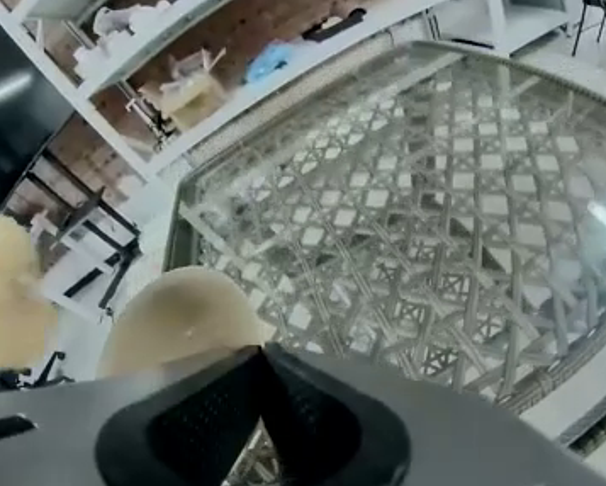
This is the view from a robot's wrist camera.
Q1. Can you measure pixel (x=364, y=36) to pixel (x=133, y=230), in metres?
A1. It's about 1.676 m.

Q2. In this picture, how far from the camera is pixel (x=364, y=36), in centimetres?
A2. I'd say 84.9 cm.

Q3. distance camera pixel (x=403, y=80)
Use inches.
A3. Depth: 15.4 in.

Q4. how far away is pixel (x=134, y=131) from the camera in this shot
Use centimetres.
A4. Close to 131.1 cm.

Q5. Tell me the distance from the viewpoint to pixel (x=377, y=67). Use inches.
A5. I'd say 17.7 in.

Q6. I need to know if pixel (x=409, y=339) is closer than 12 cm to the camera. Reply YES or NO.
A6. NO.

